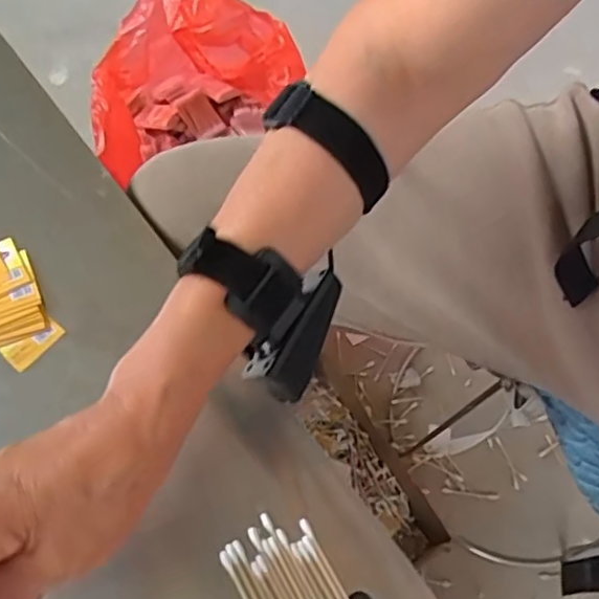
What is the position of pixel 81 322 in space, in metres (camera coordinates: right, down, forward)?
(-0.148, 0.015, 0.453)

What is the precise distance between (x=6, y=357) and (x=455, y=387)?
0.643 metres

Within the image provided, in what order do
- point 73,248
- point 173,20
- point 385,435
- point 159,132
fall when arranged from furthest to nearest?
1. point 159,132
2. point 385,435
3. point 173,20
4. point 73,248

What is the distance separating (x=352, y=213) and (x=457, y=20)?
0.099m

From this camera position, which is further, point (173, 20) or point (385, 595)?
point (173, 20)

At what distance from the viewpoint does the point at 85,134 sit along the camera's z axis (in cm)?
114.7

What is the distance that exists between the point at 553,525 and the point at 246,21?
0.770 m

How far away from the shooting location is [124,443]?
0.280 metres

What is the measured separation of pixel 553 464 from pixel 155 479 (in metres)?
0.754

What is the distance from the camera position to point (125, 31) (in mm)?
874

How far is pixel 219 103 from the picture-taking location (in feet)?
3.423

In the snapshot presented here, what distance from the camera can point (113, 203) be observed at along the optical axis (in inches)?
19.47

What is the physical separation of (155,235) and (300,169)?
0.199 metres

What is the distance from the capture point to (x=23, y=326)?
0.443 metres

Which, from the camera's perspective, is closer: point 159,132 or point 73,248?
point 73,248

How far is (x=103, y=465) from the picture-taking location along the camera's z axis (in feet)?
0.904

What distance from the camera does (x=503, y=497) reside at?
890mm

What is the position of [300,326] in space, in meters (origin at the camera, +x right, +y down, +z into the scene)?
(0.000, 0.014, 0.349)

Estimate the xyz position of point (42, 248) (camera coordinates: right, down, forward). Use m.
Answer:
(-0.184, -0.036, 0.476)

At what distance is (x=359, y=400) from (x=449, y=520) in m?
0.194

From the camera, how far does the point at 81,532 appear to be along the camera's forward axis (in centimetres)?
27.2

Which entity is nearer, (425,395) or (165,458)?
(165,458)

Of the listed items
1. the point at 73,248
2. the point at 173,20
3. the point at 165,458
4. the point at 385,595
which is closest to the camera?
the point at 165,458
